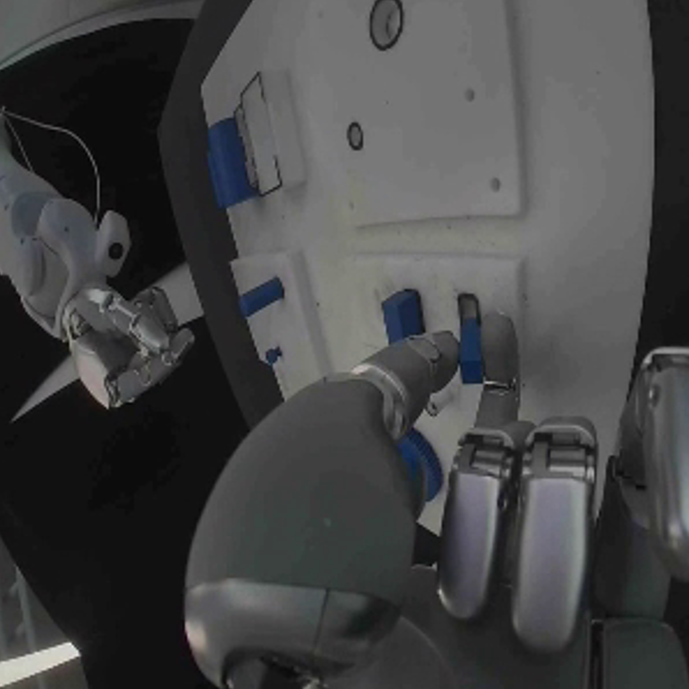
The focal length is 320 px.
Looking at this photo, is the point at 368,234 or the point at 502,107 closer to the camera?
the point at 502,107

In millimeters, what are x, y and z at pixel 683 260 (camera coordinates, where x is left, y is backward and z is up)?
(-112, -63, 29)

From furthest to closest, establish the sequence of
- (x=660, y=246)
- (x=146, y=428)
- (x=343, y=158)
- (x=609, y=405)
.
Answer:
(x=146, y=428) → (x=343, y=158) → (x=609, y=405) → (x=660, y=246)

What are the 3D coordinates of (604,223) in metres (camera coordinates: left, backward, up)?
(-0.088, -0.081, 0.038)

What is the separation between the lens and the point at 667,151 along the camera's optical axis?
0.058 meters

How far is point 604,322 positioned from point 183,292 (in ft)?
4.864

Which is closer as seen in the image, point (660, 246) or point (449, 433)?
point (660, 246)

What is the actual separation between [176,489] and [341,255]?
55.12 inches

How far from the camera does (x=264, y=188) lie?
22.2 cm

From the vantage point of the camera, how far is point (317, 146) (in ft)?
0.623

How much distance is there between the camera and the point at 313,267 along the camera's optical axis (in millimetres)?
241

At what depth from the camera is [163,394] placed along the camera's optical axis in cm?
120.1

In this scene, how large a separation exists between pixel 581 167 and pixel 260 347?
331 mm

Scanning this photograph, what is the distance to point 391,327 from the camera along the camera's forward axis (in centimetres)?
15.7

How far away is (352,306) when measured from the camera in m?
0.205

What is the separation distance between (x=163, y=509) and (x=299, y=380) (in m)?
1.323

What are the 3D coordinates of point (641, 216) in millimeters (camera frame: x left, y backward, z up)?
(-95, -69, 39)

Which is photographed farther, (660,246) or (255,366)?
(255,366)

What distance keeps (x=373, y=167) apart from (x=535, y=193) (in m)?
0.081

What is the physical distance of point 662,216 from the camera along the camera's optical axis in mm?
66

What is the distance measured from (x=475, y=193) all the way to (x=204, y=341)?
1.340m

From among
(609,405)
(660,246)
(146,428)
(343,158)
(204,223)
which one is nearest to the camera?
(660,246)

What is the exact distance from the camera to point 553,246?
10.1 cm
